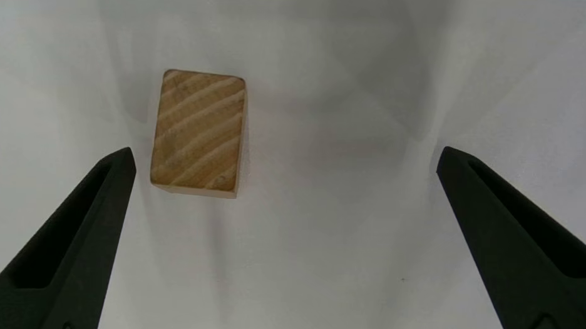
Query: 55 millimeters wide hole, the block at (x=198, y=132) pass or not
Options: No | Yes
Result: Yes
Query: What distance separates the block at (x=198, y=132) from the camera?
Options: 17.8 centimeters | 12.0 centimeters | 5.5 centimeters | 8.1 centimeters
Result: 12.0 centimeters
